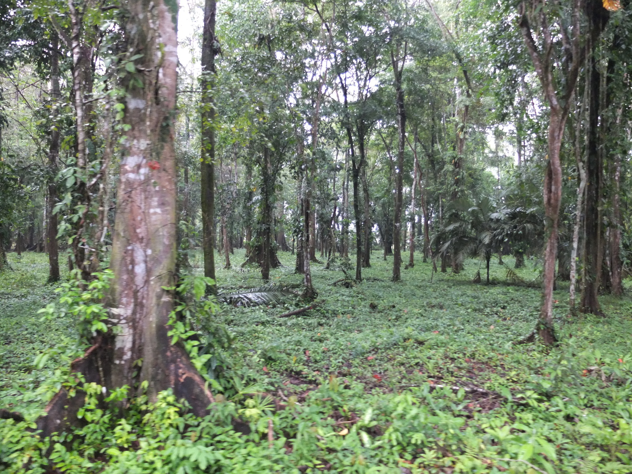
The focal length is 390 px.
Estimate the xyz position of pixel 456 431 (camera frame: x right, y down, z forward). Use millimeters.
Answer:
(1161, 1610, 3254)

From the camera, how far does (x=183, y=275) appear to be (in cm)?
389

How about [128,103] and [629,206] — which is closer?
[128,103]

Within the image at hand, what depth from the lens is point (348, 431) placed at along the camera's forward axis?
11.3 feet

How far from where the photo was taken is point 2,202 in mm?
9227

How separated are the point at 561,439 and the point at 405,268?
16965mm

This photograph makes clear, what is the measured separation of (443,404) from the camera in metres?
3.81

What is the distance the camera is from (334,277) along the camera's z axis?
15086mm

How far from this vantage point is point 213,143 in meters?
9.23

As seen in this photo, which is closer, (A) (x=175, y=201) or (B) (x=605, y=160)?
(A) (x=175, y=201)

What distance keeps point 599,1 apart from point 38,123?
1011 cm

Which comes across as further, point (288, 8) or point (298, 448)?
point (288, 8)

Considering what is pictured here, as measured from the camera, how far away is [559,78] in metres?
7.90

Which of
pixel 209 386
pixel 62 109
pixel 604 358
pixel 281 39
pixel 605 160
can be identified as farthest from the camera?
pixel 281 39

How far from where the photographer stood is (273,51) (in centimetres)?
1208

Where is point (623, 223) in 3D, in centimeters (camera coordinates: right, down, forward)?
(875, -39, 1116)

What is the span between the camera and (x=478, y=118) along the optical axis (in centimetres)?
2020

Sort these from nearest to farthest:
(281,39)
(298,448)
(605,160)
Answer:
(298,448) → (605,160) → (281,39)

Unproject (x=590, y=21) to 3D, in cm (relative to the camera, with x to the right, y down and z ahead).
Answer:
(521, -408, 745)

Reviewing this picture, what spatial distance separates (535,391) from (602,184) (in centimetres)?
599

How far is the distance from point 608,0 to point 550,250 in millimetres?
4217

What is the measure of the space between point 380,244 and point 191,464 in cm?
4404

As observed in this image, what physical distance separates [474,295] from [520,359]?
20.5ft
